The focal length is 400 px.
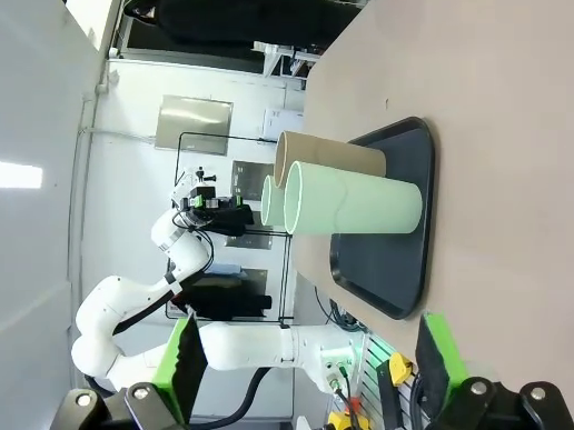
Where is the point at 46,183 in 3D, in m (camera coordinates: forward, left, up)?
(3.059, 2.083, 0.263)

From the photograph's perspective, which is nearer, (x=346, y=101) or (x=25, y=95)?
(x=346, y=101)

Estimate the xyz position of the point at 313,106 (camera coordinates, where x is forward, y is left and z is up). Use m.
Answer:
(1.085, -0.071, 0.301)

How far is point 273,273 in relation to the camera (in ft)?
14.346

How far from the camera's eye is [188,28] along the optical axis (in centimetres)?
222.8

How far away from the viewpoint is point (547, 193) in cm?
27.7

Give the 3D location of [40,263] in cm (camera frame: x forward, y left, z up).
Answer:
(303.0, 213.3, -42.3)

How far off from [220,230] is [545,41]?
3944 mm

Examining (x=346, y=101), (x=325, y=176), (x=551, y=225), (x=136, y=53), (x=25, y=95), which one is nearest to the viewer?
(x=551, y=225)

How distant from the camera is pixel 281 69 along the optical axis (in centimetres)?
366.9

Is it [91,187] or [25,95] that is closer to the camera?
[25,95]

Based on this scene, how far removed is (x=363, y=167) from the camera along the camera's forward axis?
1.891 ft

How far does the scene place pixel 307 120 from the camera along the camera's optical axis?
1132mm

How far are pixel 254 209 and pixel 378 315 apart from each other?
381.1 centimetres

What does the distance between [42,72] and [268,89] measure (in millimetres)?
2471

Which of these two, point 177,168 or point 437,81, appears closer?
point 437,81

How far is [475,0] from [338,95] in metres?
0.492

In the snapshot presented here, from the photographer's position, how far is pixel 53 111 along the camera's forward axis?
9.902ft

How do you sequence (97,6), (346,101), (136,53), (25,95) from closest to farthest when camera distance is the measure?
(346,101) < (25,95) < (97,6) < (136,53)

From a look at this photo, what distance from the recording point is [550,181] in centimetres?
27.6

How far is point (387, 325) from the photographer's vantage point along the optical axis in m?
0.531

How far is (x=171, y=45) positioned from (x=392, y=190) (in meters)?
4.481

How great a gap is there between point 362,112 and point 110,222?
3901mm
